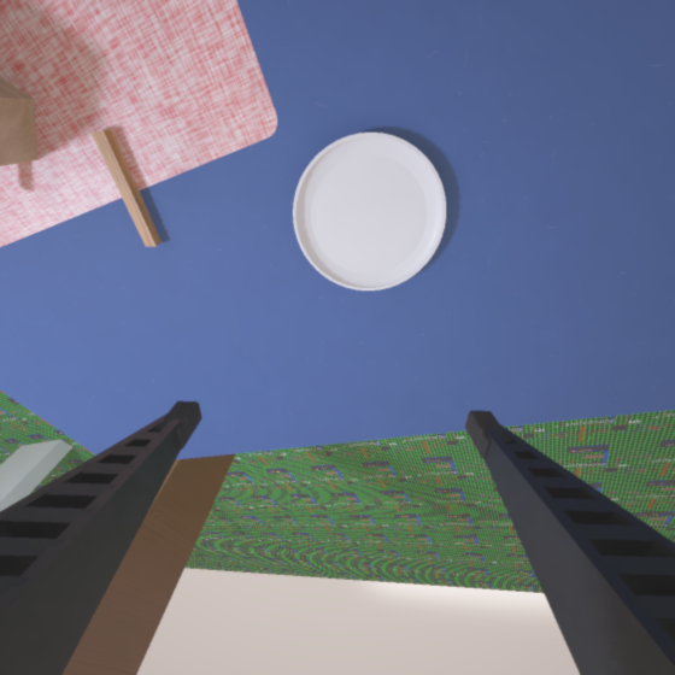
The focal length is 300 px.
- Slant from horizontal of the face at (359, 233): 0 degrees
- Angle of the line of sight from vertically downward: 39 degrees
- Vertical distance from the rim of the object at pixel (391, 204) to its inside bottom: 9mm
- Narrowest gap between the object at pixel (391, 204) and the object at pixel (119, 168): 193mm
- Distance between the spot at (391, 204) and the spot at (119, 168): 310mm
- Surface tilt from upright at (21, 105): 0 degrees
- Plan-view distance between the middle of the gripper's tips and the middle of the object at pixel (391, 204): 16mm
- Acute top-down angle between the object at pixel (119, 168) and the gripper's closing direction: 84 degrees
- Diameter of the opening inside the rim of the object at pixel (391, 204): 164mm
